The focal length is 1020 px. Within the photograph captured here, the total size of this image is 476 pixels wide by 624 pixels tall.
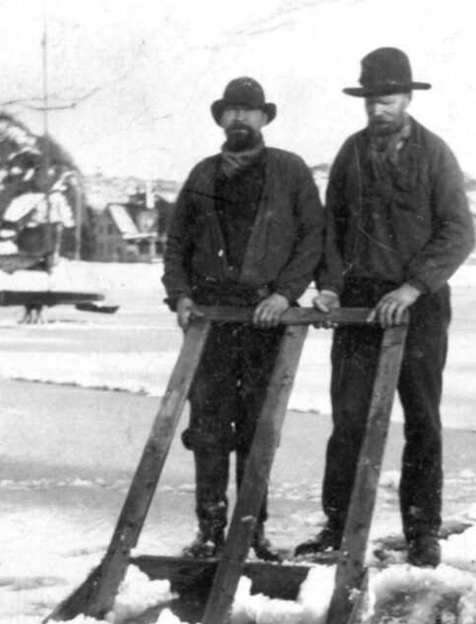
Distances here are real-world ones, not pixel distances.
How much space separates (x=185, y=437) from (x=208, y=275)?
0.56 metres

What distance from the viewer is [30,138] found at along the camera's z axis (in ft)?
13.2

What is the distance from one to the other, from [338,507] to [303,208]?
3.36ft

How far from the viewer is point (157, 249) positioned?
411 centimetres

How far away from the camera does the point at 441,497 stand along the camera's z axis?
340cm

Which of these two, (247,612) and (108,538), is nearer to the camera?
(247,612)

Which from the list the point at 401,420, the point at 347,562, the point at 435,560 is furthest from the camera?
the point at 401,420

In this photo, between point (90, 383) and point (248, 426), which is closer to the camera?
point (248, 426)

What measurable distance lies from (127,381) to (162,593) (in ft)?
11.0

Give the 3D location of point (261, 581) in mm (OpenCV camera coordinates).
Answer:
(70, 799, 3056)

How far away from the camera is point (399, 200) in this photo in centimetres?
338

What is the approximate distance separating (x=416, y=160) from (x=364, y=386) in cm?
78

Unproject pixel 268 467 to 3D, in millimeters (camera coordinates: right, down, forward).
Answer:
(87, 443, 2927)

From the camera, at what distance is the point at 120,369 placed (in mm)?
6713

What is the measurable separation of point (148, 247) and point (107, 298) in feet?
2.18

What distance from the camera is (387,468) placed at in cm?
467

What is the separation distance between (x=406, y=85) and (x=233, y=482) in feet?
6.48

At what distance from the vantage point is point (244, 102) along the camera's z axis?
3442mm

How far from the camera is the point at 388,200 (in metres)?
3.40

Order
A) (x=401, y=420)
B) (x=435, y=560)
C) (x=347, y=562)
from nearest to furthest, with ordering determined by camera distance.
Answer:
(x=347, y=562) → (x=435, y=560) → (x=401, y=420)

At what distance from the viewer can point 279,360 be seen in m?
3.05

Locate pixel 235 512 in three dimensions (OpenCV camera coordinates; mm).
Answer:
(-8, 560, 2875)

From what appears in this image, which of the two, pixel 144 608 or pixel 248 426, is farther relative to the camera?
pixel 248 426
